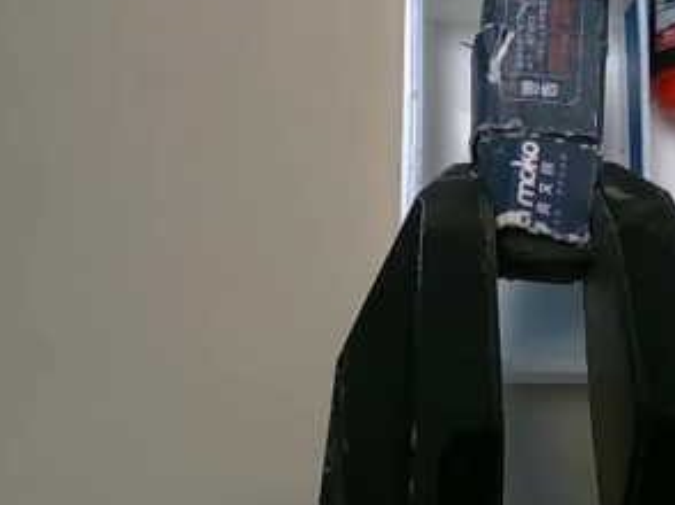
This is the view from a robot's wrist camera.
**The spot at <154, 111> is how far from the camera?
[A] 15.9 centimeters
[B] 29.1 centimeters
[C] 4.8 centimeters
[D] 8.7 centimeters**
A

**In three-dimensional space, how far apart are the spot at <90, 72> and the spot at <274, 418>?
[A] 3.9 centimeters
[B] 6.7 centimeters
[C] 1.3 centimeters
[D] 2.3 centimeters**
B

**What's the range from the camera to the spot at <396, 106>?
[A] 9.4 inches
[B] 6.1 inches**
B

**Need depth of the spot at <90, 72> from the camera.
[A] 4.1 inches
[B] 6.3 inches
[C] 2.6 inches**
B

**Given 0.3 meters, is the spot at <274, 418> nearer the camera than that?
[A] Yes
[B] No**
A

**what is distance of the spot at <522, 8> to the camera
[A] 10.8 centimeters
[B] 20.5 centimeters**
A

